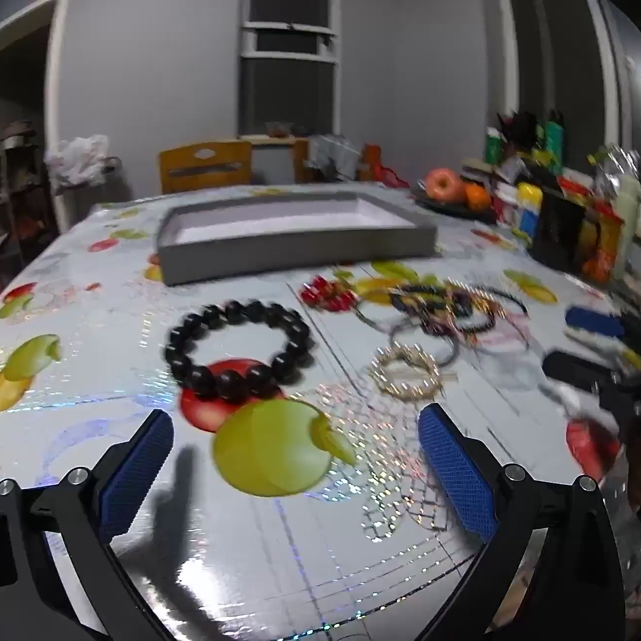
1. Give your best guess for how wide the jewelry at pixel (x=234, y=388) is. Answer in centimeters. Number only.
7.7
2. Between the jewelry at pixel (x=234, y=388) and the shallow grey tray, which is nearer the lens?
jewelry
